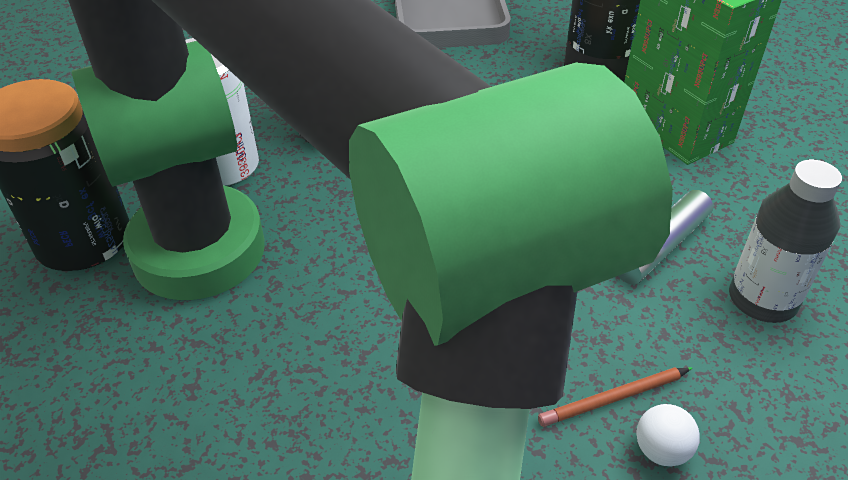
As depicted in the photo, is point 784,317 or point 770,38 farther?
point 770,38

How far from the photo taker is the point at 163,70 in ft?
1.726

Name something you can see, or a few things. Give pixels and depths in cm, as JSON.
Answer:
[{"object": "bottle", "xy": [788, 244], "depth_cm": 56.1}, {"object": "pen", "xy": [611, 396], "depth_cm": 56.1}]

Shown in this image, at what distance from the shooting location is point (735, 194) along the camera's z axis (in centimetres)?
72.2

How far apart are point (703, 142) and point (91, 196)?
53.5 cm

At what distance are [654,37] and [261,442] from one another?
0.487 m

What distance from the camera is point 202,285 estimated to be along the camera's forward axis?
0.626 m

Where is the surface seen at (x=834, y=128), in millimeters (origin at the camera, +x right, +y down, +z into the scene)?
(406, -110, 788)

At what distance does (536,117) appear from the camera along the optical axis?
0.883 feet

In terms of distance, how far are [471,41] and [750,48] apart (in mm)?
317

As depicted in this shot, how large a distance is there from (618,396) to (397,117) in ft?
1.160

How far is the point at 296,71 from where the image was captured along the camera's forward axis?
1.045 ft

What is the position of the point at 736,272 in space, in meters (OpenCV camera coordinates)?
(0.244, 0.025, 0.624)

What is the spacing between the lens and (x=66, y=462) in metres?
0.540

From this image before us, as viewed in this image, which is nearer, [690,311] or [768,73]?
[690,311]

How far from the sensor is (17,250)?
682mm

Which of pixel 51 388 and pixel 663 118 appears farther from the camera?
pixel 663 118

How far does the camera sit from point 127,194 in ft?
2.400
